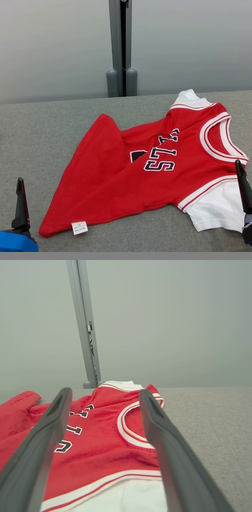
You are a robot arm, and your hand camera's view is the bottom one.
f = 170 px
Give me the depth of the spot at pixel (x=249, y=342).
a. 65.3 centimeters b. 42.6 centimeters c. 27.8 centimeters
a.
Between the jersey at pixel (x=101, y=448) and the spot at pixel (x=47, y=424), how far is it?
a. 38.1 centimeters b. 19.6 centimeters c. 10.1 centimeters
b.
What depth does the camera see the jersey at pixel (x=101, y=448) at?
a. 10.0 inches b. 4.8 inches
a.
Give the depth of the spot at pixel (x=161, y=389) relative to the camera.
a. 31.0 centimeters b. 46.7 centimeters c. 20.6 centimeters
b.
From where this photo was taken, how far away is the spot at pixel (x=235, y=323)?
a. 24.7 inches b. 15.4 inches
a.
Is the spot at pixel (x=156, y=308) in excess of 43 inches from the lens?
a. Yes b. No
b.
